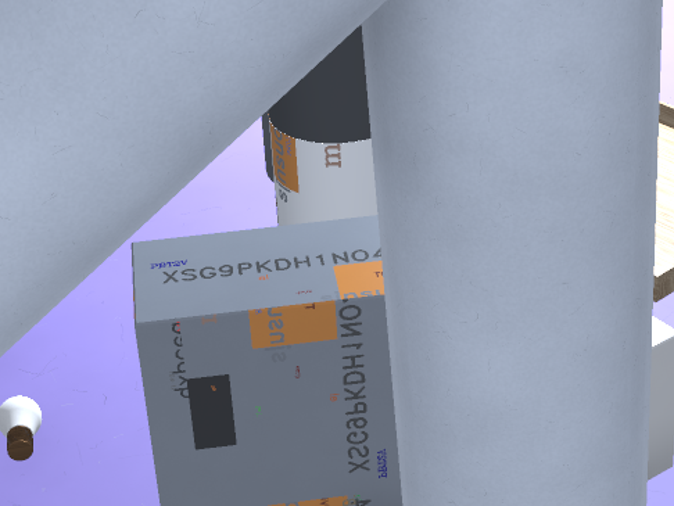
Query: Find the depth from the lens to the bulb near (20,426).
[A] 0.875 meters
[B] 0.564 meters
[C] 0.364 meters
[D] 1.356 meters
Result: [A]
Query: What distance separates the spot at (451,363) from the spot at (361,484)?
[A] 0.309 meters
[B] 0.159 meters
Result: [A]
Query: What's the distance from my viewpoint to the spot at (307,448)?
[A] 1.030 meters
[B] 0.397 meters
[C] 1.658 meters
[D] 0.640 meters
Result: [D]
